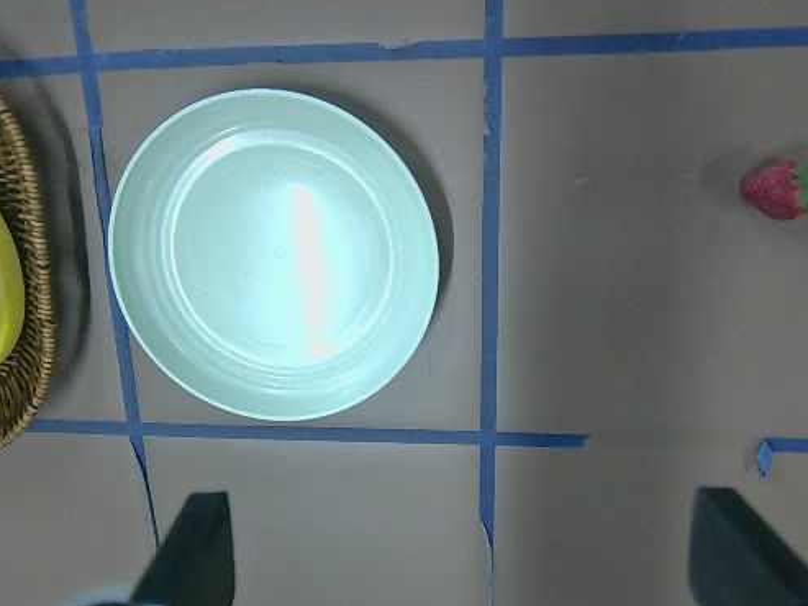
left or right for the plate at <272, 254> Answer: left
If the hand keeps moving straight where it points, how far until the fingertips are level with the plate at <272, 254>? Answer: ~316 millimeters
